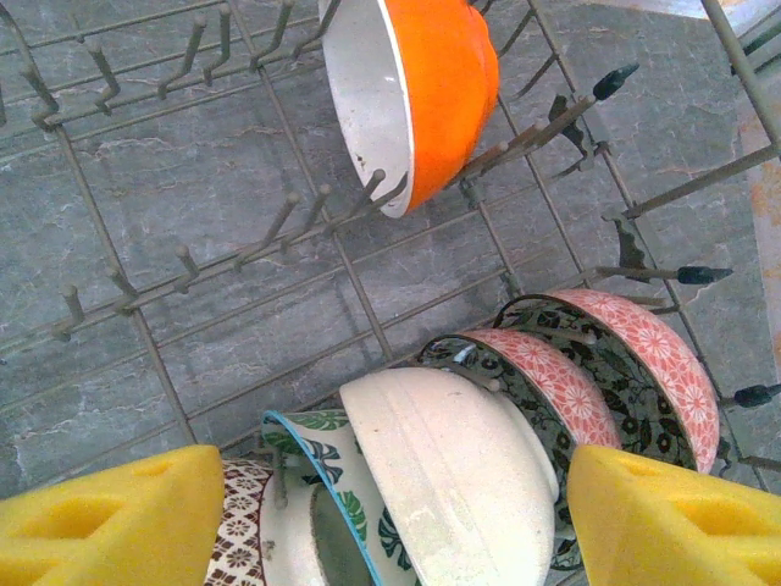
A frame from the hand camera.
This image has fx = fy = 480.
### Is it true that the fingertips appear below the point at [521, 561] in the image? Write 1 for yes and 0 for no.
0.

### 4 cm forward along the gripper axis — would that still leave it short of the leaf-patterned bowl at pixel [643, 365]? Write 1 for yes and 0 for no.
1

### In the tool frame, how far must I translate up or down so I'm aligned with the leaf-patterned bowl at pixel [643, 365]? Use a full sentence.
The TCP, moving up or down in gripper coordinates to center on the leaf-patterned bowl at pixel [643, 365], needs to go 3 cm down.

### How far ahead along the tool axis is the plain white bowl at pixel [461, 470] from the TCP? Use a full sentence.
To be level with the plain white bowl at pixel [461, 470], the gripper must still advance 5 cm.

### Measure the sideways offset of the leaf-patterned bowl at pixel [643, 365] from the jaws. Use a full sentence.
I need to move sideways to line up with the leaf-patterned bowl at pixel [643, 365], and the move is 9 cm to the right.

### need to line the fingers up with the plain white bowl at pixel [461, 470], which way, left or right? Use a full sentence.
To grasp the plain white bowl at pixel [461, 470], the jaws have to slide right.

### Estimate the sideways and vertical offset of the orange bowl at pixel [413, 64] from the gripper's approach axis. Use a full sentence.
The alignment correction needed for the orange bowl at pixel [413, 64] in the end effector's frame is 1 cm to the right and 7 cm up.

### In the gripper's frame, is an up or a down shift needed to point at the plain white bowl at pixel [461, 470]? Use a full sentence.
To aim directly at the plain white bowl at pixel [461, 470], the end effector must shift, in its own frame, down.

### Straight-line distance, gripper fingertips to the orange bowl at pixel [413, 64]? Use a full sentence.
From the end effector fingertips to the orange bowl at pixel [413, 64] it is 14 cm.

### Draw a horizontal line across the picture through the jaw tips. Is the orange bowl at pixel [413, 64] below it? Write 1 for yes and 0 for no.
0.

